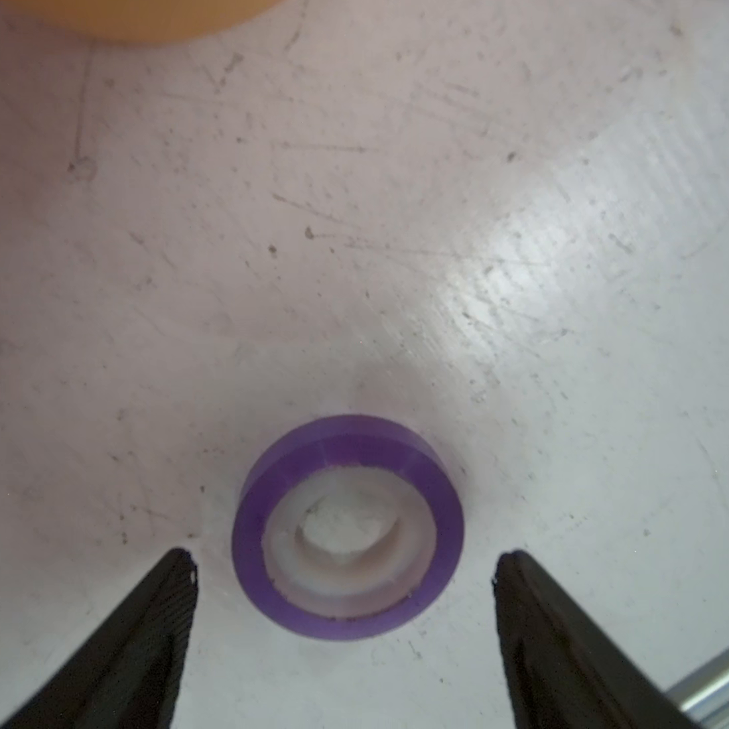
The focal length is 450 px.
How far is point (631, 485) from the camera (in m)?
0.112
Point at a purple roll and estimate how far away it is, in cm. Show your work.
Pixel: (347, 539)
Edge pixels: (239, 581), (447, 477)
Span in pixels = sqrt((447 - 239)**2 + (581 - 477)**2) = 233 px
Actual span ~ 5.2 cm
Depth = focal length * actual span / span in pixels = 450 * 5.2 / 233 = 10.0 cm
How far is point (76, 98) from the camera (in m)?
0.078
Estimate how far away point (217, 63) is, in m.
0.078
